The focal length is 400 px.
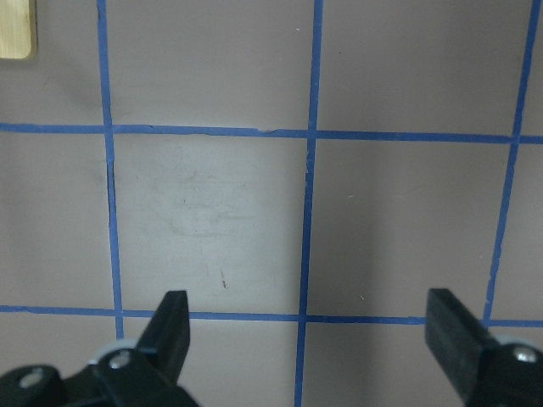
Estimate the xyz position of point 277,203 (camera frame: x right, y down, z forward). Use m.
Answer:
(-0.002, 0.001, 0.484)

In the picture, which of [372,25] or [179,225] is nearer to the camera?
[372,25]

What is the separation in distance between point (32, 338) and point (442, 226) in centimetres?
55.1

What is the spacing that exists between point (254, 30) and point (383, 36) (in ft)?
0.469

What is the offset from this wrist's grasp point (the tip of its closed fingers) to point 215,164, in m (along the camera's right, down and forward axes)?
(-0.086, -0.084, 0.315)

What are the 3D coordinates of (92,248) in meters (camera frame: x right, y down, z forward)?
(-0.234, 0.058, 0.497)

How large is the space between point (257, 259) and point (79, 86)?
29.2 centimetres

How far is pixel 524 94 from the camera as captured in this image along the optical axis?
1.493 ft

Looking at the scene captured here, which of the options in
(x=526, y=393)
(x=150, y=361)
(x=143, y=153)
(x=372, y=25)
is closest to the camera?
(x=526, y=393)

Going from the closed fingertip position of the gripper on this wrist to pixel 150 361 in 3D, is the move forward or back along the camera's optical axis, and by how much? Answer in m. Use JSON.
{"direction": "back", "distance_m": 0.051}

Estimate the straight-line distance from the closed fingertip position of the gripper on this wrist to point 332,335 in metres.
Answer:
0.393

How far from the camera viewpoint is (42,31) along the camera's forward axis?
442 mm

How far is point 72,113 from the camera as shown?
1.514ft

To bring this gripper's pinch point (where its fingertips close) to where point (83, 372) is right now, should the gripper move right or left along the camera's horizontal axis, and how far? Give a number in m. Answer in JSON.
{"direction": "left", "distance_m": 0.062}

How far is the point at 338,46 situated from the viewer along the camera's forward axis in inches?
17.50

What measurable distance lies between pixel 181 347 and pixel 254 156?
353 millimetres

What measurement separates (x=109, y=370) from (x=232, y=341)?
0.454 meters

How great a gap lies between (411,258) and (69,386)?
457mm

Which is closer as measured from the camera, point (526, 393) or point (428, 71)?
point (526, 393)

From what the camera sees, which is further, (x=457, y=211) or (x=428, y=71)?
(x=457, y=211)

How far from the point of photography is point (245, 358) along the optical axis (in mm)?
530

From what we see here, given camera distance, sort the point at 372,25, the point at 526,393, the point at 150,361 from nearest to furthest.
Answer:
1. the point at 526,393
2. the point at 150,361
3. the point at 372,25

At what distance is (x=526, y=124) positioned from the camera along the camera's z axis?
0.462m

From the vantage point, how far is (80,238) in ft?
1.622

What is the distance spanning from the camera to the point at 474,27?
44.0 centimetres

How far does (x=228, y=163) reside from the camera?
474 millimetres

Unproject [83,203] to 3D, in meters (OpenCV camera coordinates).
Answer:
(-0.238, 0.001, 0.484)
